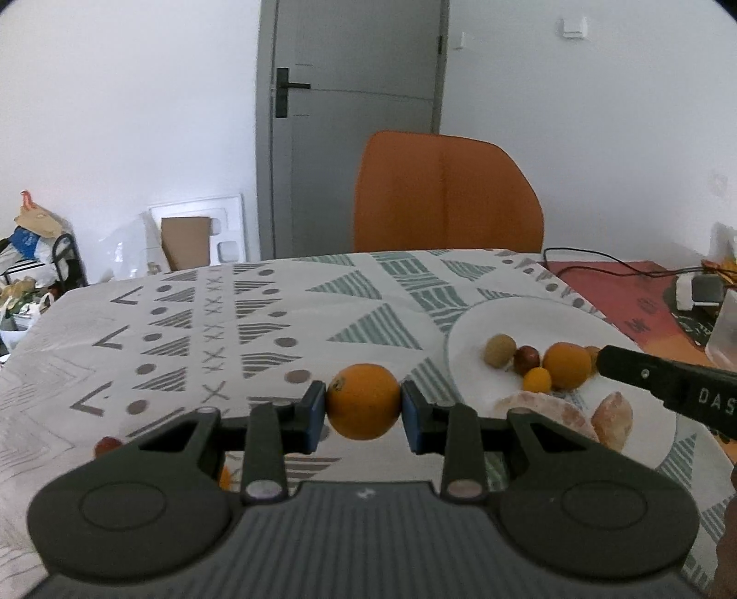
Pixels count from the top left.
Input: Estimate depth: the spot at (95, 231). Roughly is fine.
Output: 129cm
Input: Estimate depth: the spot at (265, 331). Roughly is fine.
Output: 30cm
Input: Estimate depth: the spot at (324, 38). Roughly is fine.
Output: 118cm
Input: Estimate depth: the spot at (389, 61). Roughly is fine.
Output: 132cm
